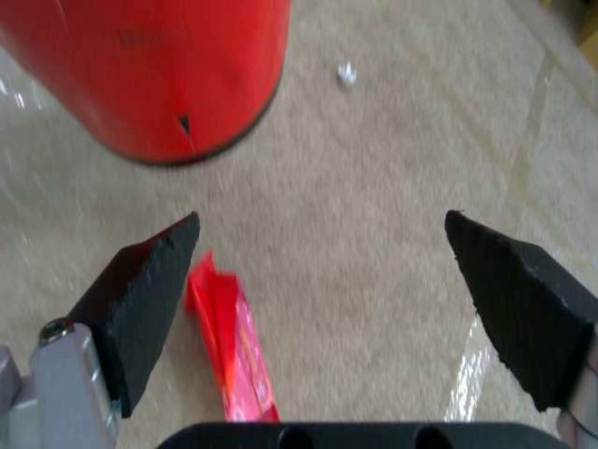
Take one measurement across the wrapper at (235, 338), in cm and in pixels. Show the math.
Actual span ≈ 4.7 cm
Opposite edges: (207, 349), (256, 331)
Span in pixels = √((256 − 207)² + (349 − 331)²) = 52 px
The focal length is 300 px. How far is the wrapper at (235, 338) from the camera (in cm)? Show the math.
Depth = focal length × actual span ÷ span in pixels = 300 × 4.7 ÷ 52 = 27.1 cm
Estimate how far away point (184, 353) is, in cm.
29.2
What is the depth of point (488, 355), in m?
0.448
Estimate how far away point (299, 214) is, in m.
0.398
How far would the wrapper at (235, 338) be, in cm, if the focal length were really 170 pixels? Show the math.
Depth = focal length × actual span ÷ span in pixels = 170 × 4.7 ÷ 52 = 15.4 cm
